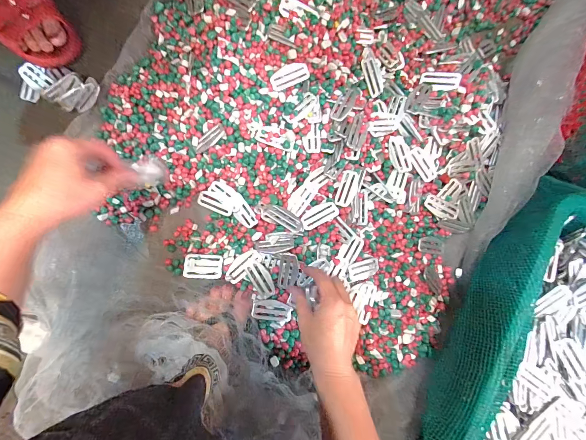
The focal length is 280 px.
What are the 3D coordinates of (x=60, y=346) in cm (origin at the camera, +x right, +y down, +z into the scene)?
(-32.7, 17.8, 39.8)

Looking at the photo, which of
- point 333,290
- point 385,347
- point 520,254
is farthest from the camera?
point 385,347

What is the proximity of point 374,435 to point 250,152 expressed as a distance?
15.44 inches

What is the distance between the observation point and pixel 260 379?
0.403 metres

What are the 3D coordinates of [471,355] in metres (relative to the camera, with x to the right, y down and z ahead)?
(0.249, 0.189, 0.392)

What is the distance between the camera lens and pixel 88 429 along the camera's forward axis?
6.14 inches

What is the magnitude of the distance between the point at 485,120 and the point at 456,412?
1.429ft

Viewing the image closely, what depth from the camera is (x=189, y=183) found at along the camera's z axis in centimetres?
44.6

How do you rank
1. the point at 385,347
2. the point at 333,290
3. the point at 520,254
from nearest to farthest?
the point at 333,290
the point at 520,254
the point at 385,347

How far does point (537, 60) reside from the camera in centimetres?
42.5

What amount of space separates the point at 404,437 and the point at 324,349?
0.729 ft

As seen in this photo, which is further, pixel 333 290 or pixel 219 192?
pixel 219 192

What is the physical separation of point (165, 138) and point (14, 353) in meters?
0.321

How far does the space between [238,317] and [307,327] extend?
0.129 metres

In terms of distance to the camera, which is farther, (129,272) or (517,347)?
(129,272)

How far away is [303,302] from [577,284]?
1.298ft

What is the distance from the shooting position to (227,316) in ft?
1.332

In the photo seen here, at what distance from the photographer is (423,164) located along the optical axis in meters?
0.474

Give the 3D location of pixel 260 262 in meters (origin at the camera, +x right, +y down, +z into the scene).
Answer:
(-0.050, 0.065, 0.431)

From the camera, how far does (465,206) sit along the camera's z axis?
48.3 centimetres

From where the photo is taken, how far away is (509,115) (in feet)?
1.497

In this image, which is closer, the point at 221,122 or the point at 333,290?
the point at 333,290

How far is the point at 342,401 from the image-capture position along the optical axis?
29.5 cm
